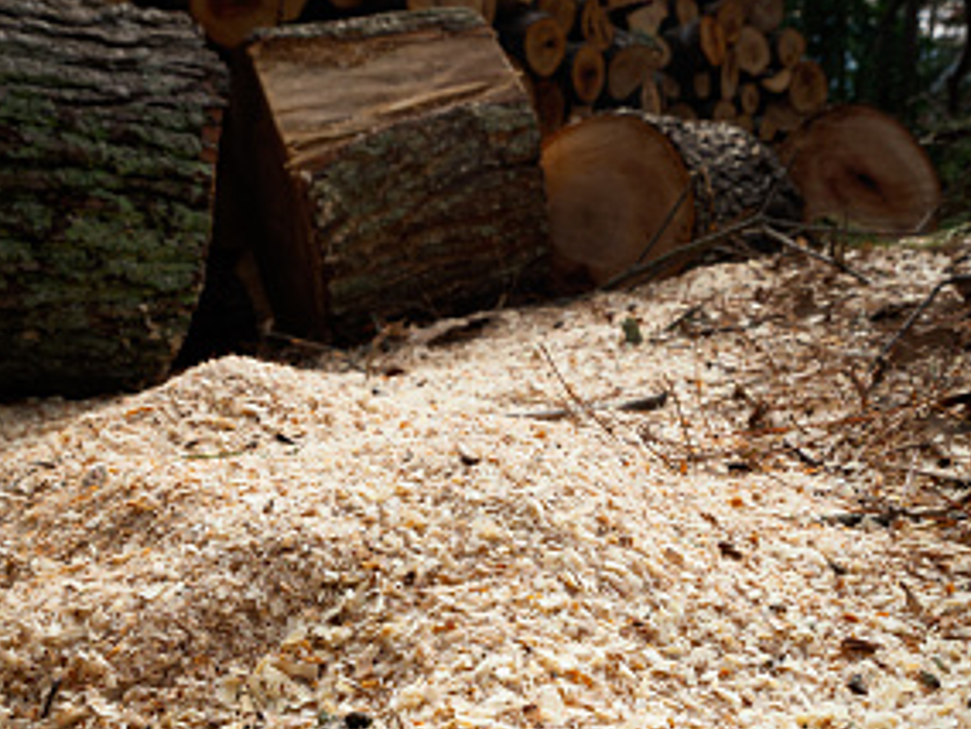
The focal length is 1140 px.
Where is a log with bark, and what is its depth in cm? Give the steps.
Position in the image: (388, 169)
Endpoints: (299, 29), (473, 306)
Apparent span = √((473 - 299)² + (306 - 29)²) = 327 px
Actual span ≈ 37.5 cm
Depth = focal length × actual span / apparent span = 1140 × 37.5 / 327 = 130.7 cm
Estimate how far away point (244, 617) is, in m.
0.628
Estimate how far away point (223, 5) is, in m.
1.381
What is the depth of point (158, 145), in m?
1.033
